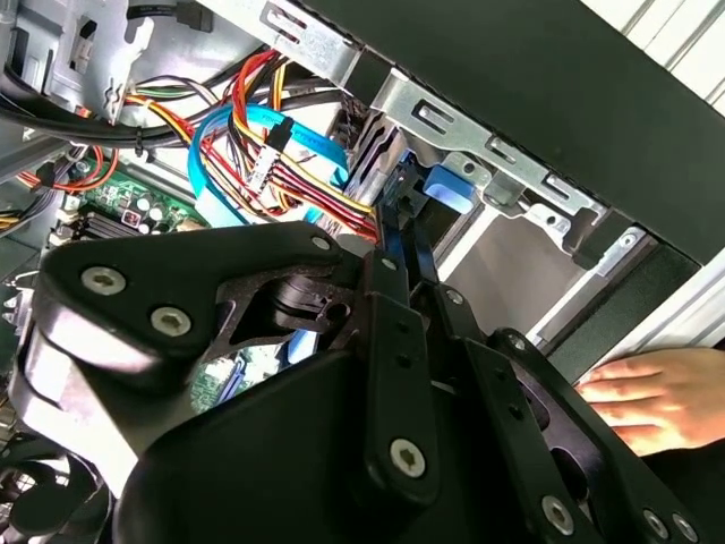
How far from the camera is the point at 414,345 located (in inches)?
3.52

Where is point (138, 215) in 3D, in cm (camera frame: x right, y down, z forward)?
(-14.9, -3.6, 29.8)

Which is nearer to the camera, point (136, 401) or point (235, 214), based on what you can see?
point (136, 401)

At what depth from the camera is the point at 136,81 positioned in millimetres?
271

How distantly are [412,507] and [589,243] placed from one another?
0.120 metres

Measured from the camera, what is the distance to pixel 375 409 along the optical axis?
0.070 m

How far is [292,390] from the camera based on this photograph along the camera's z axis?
0.252ft

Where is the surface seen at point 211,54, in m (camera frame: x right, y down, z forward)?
(-0.091, -0.130, 0.269)

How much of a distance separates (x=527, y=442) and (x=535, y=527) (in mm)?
18

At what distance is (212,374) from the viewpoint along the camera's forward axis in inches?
15.01

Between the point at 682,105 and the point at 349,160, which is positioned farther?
the point at 349,160

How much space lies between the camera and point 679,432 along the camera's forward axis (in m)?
0.370

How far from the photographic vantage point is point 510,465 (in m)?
0.072

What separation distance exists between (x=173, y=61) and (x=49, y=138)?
8.3 cm

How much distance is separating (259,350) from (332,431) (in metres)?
0.309

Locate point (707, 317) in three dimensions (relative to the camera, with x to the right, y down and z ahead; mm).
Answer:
(294, 41, 376)

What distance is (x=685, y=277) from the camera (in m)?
0.149

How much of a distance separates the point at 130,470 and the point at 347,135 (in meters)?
0.228

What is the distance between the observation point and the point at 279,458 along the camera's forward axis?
0.211 ft

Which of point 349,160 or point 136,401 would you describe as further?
point 349,160

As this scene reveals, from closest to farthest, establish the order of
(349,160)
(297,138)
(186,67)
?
(297,138) → (349,160) → (186,67)

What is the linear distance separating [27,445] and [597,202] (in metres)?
0.423

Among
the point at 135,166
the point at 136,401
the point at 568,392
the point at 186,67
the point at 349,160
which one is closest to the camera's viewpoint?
the point at 136,401
